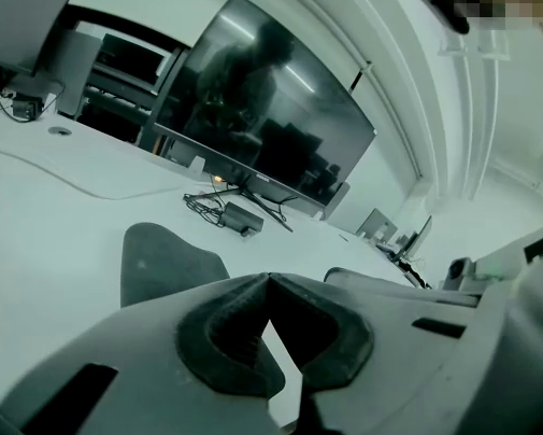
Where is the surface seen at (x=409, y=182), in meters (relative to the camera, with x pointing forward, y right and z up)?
(1.632, 1.694, 0.380)

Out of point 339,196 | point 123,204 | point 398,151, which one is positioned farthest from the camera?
point 398,151

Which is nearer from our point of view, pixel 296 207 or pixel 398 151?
pixel 296 207

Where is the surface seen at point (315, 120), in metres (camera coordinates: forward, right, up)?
(0.386, 0.123, 0.262)

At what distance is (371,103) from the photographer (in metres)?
0.863

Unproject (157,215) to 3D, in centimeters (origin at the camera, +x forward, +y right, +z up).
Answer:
(24.0, -19.2, -0.1)

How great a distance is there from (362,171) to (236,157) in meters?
1.169

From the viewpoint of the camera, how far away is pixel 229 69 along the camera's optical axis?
0.815ft

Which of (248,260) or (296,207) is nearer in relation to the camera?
(248,260)

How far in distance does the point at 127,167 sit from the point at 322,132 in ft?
1.674

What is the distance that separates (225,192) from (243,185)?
0.094 meters

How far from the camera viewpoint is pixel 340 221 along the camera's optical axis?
4.579ft

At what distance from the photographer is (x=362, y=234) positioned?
1.133m

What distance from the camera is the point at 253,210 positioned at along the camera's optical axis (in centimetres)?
48.7

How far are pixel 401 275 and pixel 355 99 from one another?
3.938 ft

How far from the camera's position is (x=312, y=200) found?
0.562 meters

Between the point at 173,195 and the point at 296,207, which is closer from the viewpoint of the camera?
the point at 173,195

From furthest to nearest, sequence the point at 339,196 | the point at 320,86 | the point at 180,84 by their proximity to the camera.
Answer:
the point at 339,196
the point at 320,86
the point at 180,84

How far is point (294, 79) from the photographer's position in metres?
0.302

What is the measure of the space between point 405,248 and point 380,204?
61.4cm

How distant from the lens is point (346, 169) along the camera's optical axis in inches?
21.06

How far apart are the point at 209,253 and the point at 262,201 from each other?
0.383 meters

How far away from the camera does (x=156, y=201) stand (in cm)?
26.4
